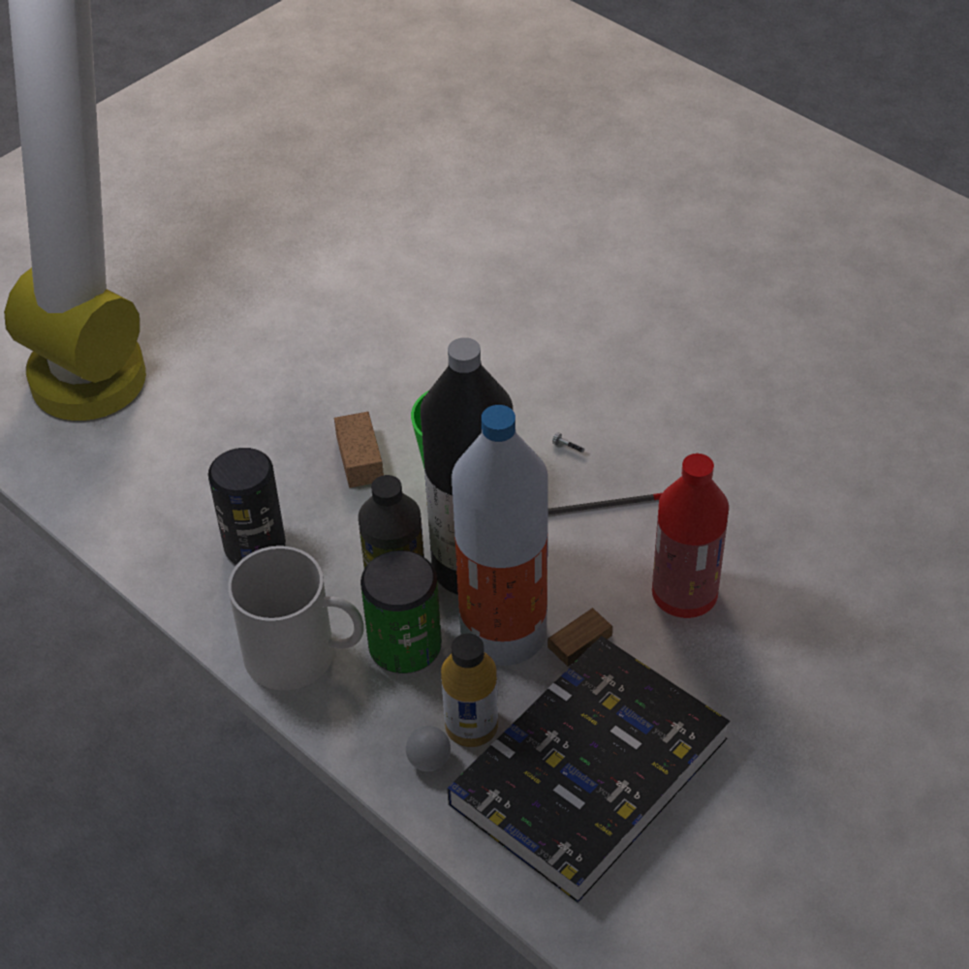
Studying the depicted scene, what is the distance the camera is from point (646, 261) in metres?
2.105

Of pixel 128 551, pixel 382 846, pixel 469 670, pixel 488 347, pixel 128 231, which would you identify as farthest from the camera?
pixel 382 846

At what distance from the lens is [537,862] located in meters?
1.544

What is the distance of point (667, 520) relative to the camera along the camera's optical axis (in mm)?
1648

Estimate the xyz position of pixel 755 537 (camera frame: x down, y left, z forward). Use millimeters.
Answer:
(56, -286, 1808)

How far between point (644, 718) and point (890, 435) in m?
0.493

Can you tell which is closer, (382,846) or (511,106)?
(511,106)

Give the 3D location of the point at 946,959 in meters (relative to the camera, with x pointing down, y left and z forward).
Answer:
(0.413, -0.401, 1.486)

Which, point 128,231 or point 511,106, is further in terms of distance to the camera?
point 511,106

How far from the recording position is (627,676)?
165.5cm

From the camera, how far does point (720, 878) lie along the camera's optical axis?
154.3cm

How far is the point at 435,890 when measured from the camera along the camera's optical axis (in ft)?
8.419

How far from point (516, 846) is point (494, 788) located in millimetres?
57

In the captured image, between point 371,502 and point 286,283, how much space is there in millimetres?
502

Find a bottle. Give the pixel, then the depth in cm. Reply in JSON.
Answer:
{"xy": [502, 540], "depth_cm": 156.0}

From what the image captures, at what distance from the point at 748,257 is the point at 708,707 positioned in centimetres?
69.4

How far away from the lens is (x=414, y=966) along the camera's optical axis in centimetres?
248.6

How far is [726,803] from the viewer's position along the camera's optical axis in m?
1.594

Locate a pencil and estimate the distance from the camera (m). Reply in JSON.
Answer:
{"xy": [604, 504], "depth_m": 1.836}
